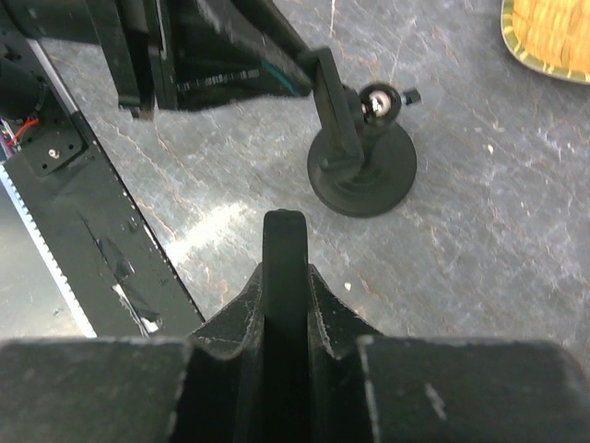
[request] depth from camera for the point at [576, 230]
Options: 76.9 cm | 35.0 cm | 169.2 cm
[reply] 35.0 cm
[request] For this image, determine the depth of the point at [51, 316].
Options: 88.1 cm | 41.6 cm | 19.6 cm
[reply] 41.6 cm
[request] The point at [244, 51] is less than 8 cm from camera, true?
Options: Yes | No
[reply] No
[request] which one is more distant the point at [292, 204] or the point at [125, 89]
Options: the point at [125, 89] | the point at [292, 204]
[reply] the point at [292, 204]
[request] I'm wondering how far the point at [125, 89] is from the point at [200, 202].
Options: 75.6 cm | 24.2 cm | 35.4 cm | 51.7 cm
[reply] 24.2 cm
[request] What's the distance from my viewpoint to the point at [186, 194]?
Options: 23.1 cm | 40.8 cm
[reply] 40.8 cm
